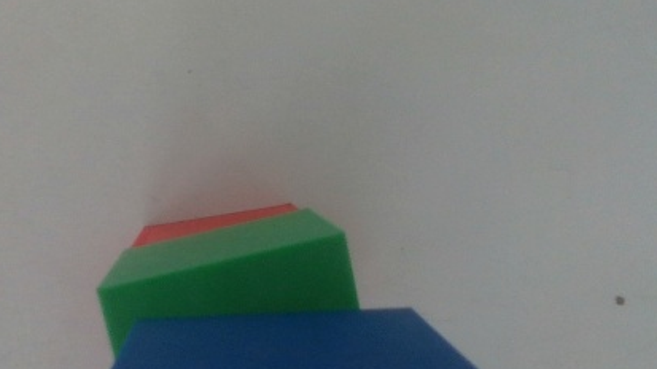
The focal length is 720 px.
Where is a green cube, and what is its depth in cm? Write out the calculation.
Location: (263, 266)
Edge pixels: (100, 301), (347, 256)
Size in the image = sqrt((347 - 100)**2 + (301 - 256)**2) = 251 px
Actual size ~ 5.3 cm
Depth = focal length * actual size / size in the image = 720 * 5.3 / 251 = 15.2 cm
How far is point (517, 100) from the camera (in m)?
0.245
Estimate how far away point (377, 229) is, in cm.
24.5
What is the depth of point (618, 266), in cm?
25.6
